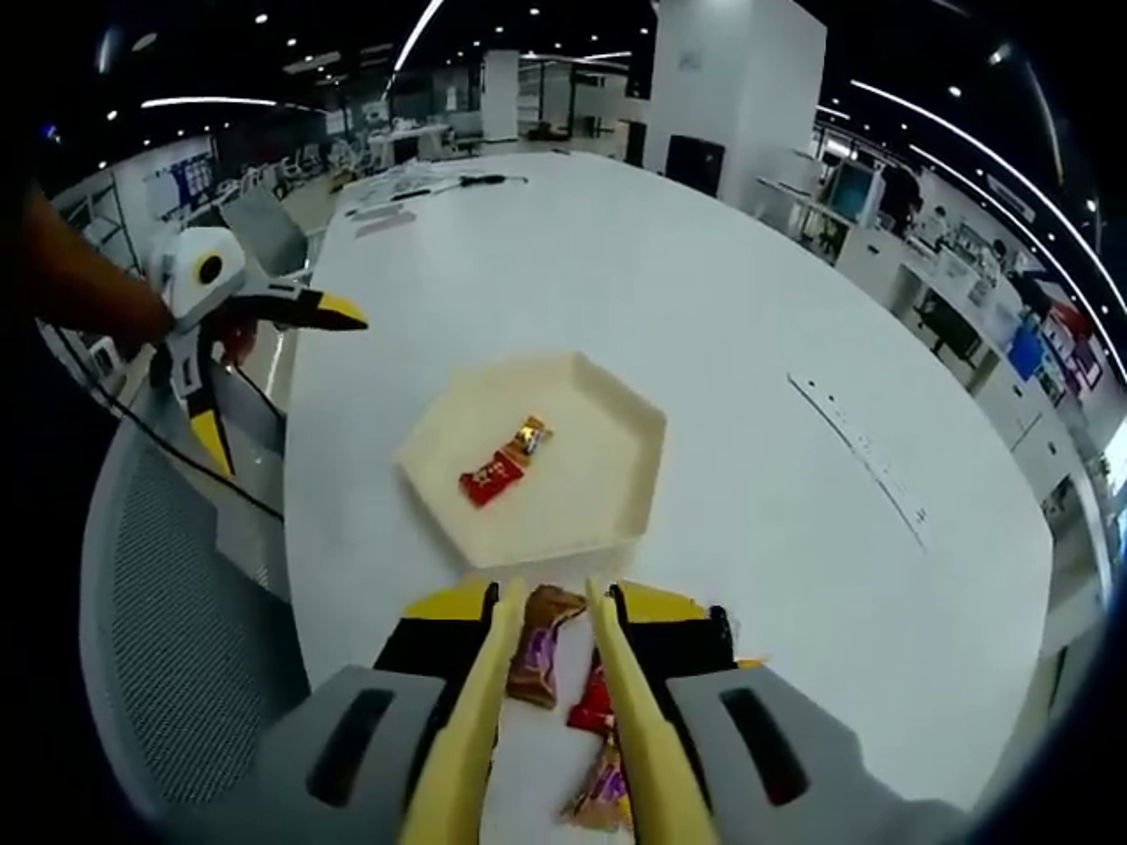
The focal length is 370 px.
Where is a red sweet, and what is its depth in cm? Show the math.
Location: (483, 484)
Endpoints: (467, 493), (511, 461)
Span in the image = sqrt((511 - 467)**2 + (493 - 461)**2) = 54 px
Physical span ~ 4.4 cm
Depth = focal length * physical span / span in the image = 370 * 4.4 / 54 = 30.1 cm
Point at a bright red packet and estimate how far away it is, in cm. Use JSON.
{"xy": [592, 713], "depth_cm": 18.1}
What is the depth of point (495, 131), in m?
4.582
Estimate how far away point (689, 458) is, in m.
0.327
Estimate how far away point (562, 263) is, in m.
0.571
